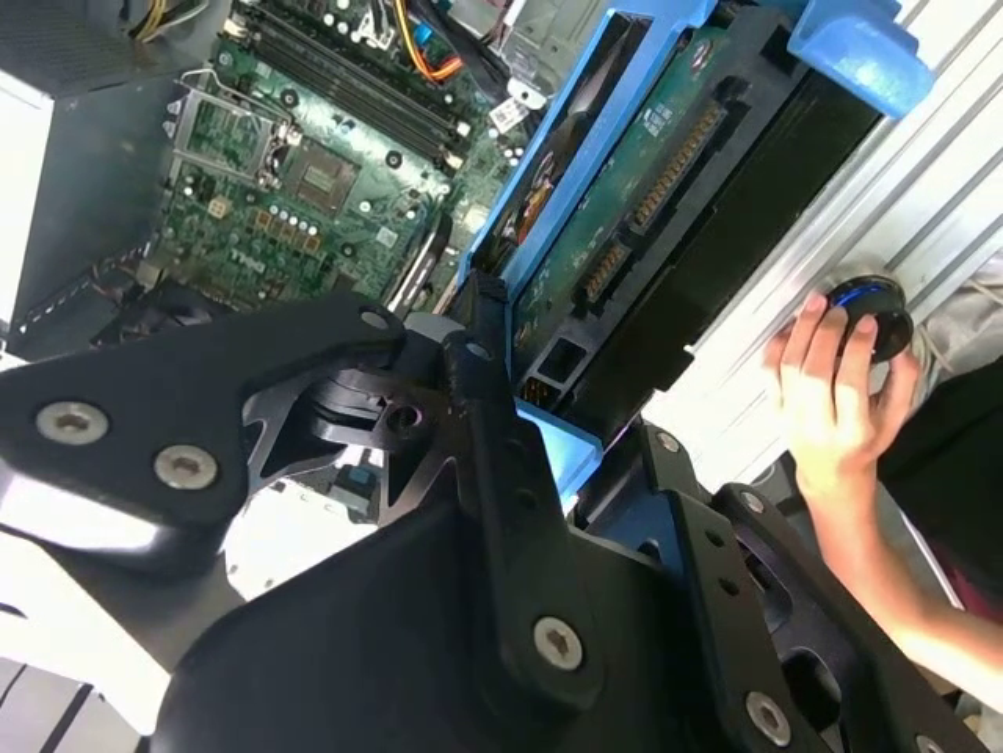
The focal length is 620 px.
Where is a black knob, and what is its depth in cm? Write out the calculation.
Position in the image: (892, 330)
Endpoints: (851, 277), (900, 350)
Apparent span = sqrt((900 - 851)**2 + (350 - 277)**2) = 88 px
Actual span ~ 6.2 cm
Depth = focal length * actual span / apparent span = 620 * 6.2 / 88 = 43.7 cm
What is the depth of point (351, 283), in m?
0.462
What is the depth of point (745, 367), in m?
0.515
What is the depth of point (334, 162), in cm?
41.5
